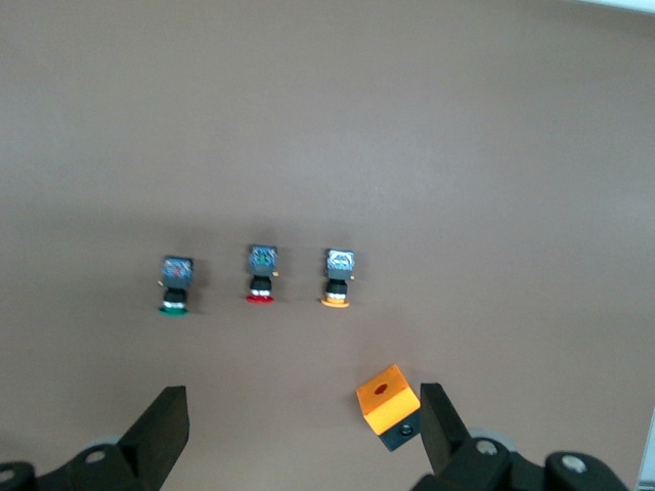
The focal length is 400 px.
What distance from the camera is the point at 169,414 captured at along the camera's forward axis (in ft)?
0.438

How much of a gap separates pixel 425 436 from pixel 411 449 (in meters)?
0.539

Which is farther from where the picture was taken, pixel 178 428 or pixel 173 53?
pixel 173 53

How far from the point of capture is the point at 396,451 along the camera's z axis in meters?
0.612

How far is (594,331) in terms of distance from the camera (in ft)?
2.002

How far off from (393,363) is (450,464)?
508 millimetres

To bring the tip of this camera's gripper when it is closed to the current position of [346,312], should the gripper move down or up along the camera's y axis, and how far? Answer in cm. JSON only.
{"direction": "down", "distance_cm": 3.5}

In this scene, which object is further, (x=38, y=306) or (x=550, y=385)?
(x=550, y=385)

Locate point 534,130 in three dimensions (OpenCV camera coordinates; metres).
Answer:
(0.292, -0.167, 0.561)

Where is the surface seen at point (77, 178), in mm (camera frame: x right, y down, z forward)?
(-335, -91, 521)

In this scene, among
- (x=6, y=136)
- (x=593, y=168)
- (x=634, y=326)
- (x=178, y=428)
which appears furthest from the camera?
(x=634, y=326)

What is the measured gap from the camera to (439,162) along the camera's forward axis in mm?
556

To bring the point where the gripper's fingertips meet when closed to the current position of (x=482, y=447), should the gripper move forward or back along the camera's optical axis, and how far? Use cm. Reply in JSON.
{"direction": "back", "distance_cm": 6.0}

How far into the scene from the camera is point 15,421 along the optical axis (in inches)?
21.92

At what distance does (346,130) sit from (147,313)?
375 mm

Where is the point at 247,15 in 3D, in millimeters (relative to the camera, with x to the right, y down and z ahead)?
(-108, -301, 510)

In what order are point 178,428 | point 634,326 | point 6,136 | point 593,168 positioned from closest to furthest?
point 178,428, point 6,136, point 593,168, point 634,326

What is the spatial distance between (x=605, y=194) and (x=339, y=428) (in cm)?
52.9

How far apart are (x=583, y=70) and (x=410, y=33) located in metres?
0.254

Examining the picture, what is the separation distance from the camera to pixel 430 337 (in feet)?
1.935

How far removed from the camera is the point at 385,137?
546 millimetres

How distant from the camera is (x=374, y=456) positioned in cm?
61.0

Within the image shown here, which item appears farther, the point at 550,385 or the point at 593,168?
the point at 550,385

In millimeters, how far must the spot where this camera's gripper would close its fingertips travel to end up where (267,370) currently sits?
439

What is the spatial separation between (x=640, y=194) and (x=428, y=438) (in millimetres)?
640

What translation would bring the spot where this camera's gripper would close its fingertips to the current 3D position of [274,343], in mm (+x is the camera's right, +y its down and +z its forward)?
(-69, 79, 409)

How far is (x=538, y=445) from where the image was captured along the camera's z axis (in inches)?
24.80
